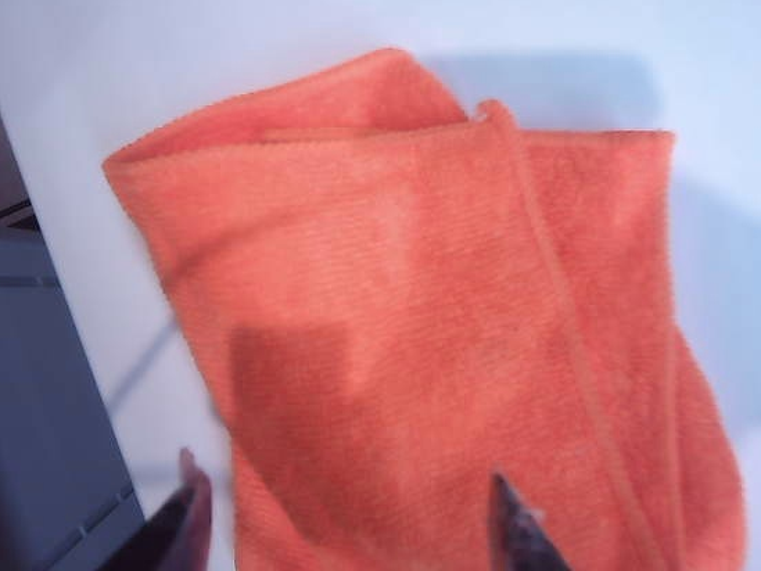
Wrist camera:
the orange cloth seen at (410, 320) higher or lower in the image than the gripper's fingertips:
higher
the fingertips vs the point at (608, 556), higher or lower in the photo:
higher
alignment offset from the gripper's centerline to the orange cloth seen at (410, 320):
0.009 m right; 0.029 m down
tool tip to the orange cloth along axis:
0.074 m
